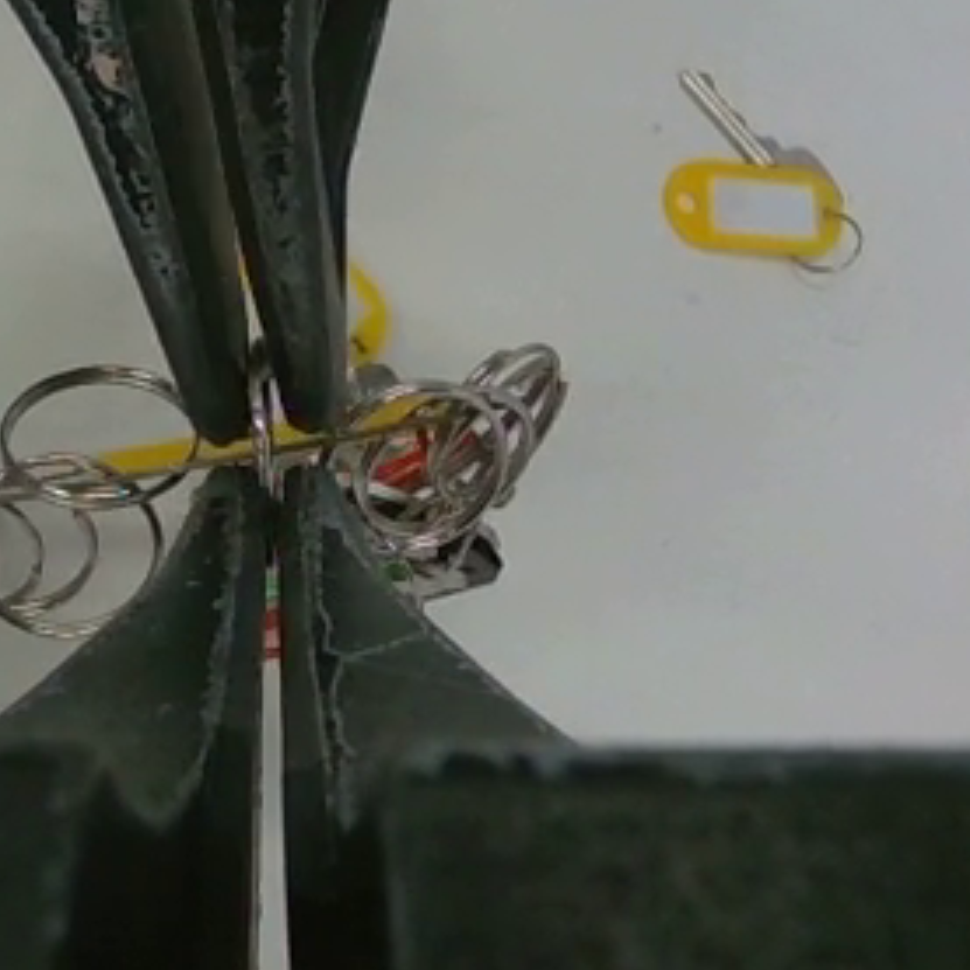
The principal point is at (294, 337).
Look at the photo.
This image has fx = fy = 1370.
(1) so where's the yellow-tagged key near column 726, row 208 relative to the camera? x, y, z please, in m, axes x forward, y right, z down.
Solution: (0.331, 0.105, -0.031)
